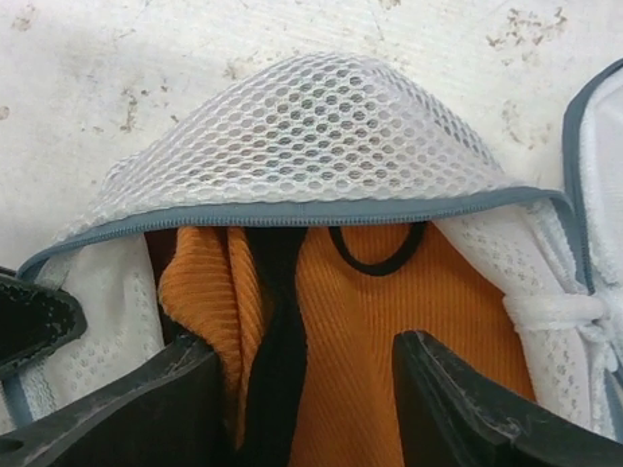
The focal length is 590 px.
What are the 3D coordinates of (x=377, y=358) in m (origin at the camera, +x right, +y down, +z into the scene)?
(0.019, 0.037, 0.171)

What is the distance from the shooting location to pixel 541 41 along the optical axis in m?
0.269

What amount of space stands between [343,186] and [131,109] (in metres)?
0.162

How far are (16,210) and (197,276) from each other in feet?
0.530

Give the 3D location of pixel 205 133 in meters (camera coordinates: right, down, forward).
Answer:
(-0.028, -0.026, 0.156)

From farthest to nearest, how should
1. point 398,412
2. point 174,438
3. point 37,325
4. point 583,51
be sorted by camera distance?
point 583,51 > point 37,325 > point 398,412 > point 174,438

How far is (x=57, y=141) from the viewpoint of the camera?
272 millimetres

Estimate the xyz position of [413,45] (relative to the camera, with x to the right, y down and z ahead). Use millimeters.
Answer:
(47, -86, 273)

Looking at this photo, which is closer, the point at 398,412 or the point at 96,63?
the point at 398,412

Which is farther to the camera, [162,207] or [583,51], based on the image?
[583,51]

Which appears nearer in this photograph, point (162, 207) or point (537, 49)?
point (162, 207)

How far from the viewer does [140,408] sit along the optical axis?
91 mm

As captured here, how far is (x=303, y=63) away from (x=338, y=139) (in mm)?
27

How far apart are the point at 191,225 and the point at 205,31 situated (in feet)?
0.548

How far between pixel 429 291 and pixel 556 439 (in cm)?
10.6

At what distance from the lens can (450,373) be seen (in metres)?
0.107

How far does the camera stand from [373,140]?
153mm

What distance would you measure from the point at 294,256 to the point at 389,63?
140 mm

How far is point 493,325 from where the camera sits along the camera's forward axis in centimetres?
17.7

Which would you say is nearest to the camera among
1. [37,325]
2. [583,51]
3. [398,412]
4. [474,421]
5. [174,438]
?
[474,421]

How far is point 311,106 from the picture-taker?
0.514 ft

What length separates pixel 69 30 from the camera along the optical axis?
11.26 inches

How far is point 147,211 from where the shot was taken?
14.7 centimetres
